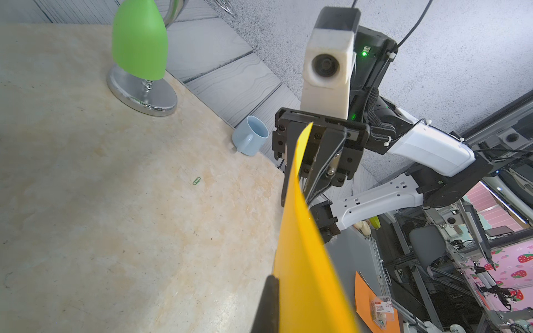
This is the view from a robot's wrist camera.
How wide is the mug where the fingers would close on it (mm)?
=> 99 mm
Give me the depth of the mug. Give it in mm.
=> 570 mm
